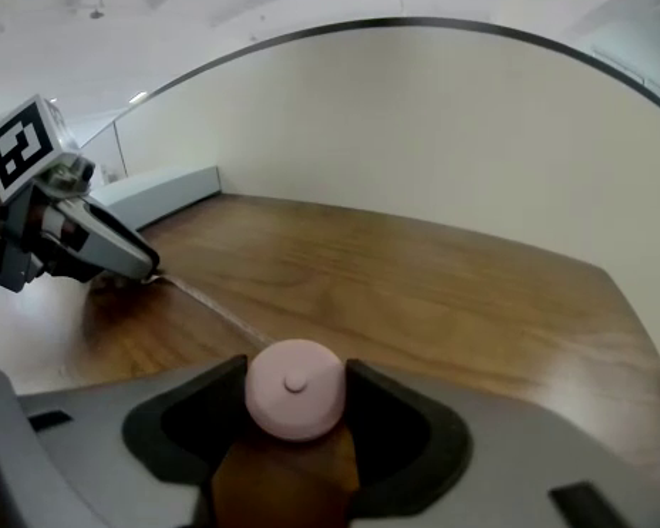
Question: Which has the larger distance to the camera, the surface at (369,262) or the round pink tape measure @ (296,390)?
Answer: surface at (369,262)

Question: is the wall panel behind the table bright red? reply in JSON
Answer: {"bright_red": false, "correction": "the panel is off-white/cream"}

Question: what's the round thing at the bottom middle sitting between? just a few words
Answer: between the black gripper fingertips

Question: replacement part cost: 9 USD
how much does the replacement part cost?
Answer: The replacement part costs 9 USD.

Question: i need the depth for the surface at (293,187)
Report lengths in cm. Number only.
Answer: 34.6

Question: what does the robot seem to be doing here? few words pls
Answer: pulling out a tape measure

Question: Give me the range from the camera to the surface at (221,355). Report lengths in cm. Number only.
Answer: 12.1

